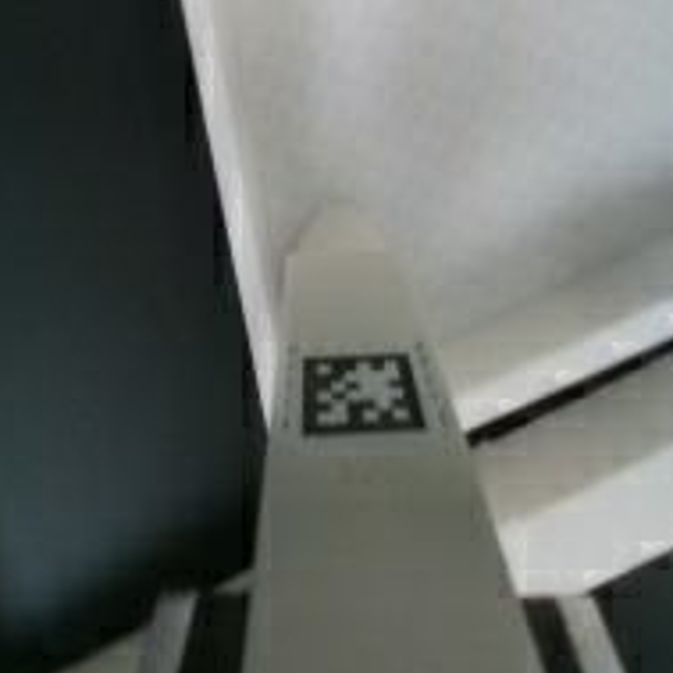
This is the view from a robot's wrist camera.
Can you tell how far the surface at <521, 165> is from the camera?
A: 17.6 centimeters
B: 8.4 centimeters
A: 17.6 centimeters
Quick one: depth of the surface at <115, 546>?
A: 4.2 centimeters
B: 7.1 centimeters
C: 19.9 centimeters
D: 11.9 centimeters
C: 19.9 centimeters
Where along the depth axis is the surface at <261, 332>, counting from the camera?
A: 26.4 centimeters
B: 15.5 centimeters
C: 44.8 centimeters
B: 15.5 centimeters
In this picture, how far from the camera is the surface at <521, 393>?
A: 16.3 centimeters
B: 4.4 centimeters
C: 8.4 centimeters
D: 31.5 centimeters
A: 16.3 centimeters
Say how far the surface at <261, 332> is from the surface at <521, 165>.
A: 6.1 centimeters
B: 8.6 centimeters
B: 8.6 centimeters
Q: distance between the surface at <115, 300> and the surface at <386, 58>?
A: 5.7 centimeters
B: 9.6 centimeters
B: 9.6 centimeters
What depth does the camera see the surface at <197, 236> at?
A: 17.8 centimeters
B: 49.2 centimeters
C: 81.7 centimeters
D: 29.6 centimeters
A: 17.8 centimeters
What's the camera's distance to the surface at <386, 58>?
A: 10.3 centimeters
B: 44.4 centimeters
C: 27.3 centimeters
D: 16.8 centimeters
D: 16.8 centimeters
